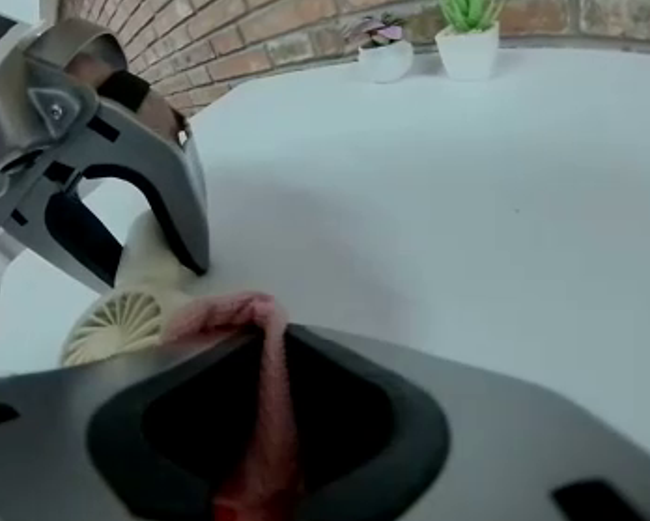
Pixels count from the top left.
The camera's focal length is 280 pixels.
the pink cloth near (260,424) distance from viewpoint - 10.5 cm.
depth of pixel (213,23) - 42.1 cm.
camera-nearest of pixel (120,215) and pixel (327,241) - Pixel (327,241).
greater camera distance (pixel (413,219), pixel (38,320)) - Pixel (38,320).
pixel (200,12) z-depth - 40.8 cm.
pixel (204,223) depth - 14.1 cm.
